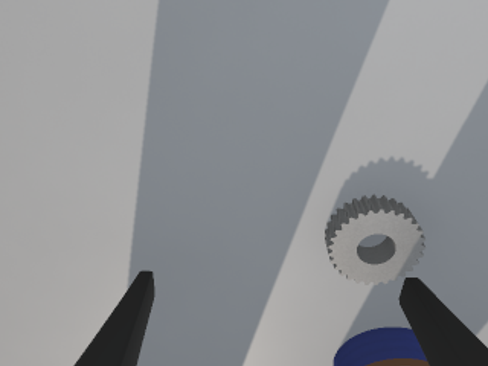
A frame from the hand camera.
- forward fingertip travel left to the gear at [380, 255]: 0.9 centimetres
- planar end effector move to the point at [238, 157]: 1.4 centimetres left and 4.0 centimetres up
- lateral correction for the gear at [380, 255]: 3.8 centimetres right
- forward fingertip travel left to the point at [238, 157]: 2.0 centimetres
